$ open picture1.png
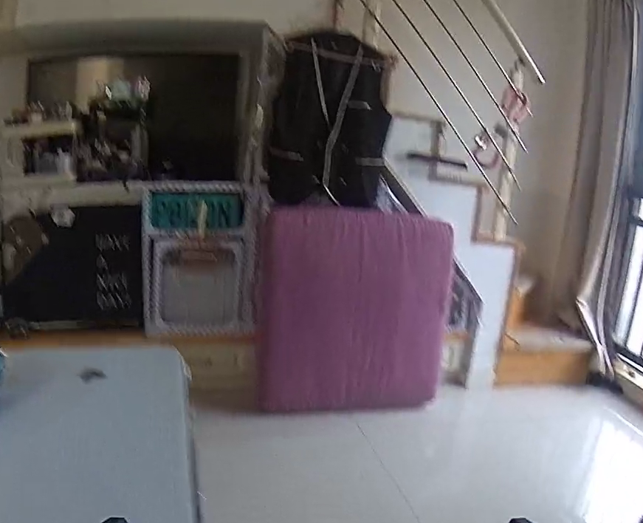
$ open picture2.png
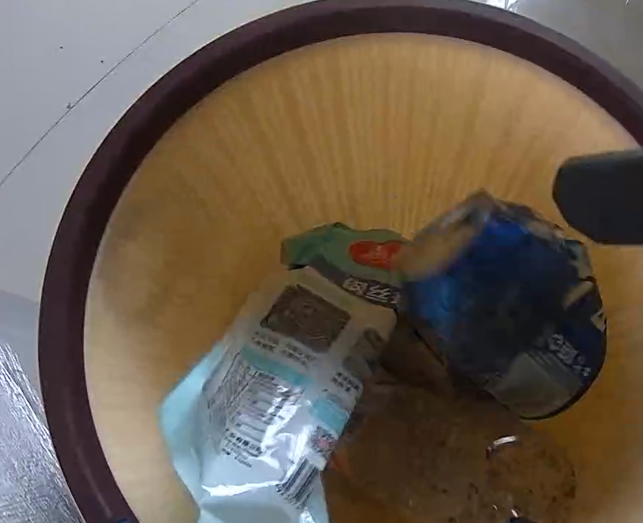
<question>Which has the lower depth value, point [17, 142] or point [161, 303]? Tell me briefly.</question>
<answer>Looks like point [161, 303].</answer>
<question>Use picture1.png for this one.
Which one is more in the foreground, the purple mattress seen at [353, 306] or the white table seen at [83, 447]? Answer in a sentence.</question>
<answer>The nearer one is the white table.</answer>
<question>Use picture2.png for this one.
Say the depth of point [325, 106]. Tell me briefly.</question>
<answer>0.7 feet.</answer>
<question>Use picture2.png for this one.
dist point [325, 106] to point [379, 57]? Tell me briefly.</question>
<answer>Straight line: 0.1 feet.</answer>
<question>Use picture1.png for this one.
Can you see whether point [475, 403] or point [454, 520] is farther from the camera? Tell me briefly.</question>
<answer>Farther: point [475, 403]</answer>
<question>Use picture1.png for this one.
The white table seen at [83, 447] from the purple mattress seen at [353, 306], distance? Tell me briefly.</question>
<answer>About 5.4 feet apart.</answer>
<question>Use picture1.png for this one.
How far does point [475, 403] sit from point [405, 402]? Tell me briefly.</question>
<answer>About 1.2 feet apart.</answer>
